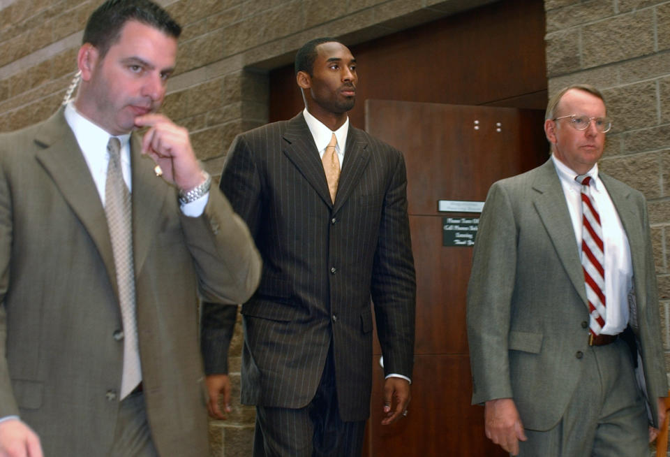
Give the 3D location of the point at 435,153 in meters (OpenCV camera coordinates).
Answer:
(0.50, -0.38, 4.30)

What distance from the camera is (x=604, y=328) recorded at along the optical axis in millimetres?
2809

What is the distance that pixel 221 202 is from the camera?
1.93m

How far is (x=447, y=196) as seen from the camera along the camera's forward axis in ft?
14.0

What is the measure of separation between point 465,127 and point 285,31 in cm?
183

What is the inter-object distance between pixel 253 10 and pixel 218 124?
2.72 ft

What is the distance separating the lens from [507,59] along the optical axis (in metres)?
4.66

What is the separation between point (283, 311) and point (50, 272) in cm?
126

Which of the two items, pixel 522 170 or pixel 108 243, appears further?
pixel 522 170

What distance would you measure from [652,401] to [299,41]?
3499mm

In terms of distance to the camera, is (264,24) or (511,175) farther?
(264,24)

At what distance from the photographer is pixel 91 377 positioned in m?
1.76

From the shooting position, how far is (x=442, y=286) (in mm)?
4242

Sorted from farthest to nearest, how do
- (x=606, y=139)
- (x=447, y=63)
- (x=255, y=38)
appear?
(x=255, y=38) > (x=447, y=63) > (x=606, y=139)

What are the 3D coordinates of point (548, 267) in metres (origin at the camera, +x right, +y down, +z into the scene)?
(0.72, 0.13, 2.89)

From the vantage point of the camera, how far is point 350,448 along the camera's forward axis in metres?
2.98

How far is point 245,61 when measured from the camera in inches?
235

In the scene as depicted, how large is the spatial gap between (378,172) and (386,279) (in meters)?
0.40

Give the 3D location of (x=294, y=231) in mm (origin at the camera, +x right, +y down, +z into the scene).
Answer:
(-143, 11, 2998)

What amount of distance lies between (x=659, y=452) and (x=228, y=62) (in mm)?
4227

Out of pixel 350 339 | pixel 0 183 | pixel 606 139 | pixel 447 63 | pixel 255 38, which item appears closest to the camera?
pixel 0 183

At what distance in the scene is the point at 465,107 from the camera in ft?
14.3

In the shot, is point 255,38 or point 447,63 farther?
point 255,38
